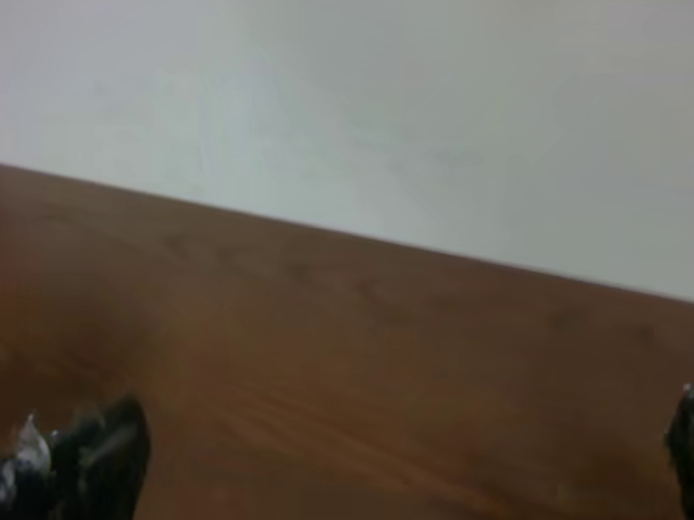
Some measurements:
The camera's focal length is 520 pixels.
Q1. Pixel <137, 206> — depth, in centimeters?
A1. approximately 81 centimeters

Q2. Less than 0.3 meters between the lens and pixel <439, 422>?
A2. no

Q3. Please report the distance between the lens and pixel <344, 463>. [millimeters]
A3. approximately 450 millimeters

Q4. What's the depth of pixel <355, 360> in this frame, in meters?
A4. approximately 0.54 meters

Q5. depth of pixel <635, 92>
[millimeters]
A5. approximately 480 millimeters

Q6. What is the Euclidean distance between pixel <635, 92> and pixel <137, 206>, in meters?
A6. approximately 0.68 meters

